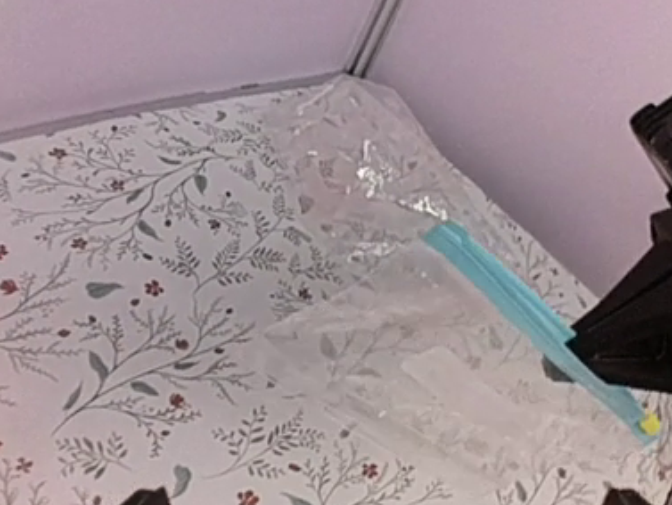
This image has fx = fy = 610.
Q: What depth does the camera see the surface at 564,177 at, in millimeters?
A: ~799 millimeters.
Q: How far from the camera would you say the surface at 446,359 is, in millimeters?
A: ~580 millimeters.
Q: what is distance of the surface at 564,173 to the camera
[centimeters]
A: ~79.7 centimeters.
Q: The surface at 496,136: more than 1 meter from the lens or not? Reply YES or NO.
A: NO.
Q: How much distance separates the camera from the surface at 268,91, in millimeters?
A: ~815 millimeters.
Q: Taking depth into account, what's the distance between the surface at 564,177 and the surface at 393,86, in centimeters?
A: ~31.8 centimeters.
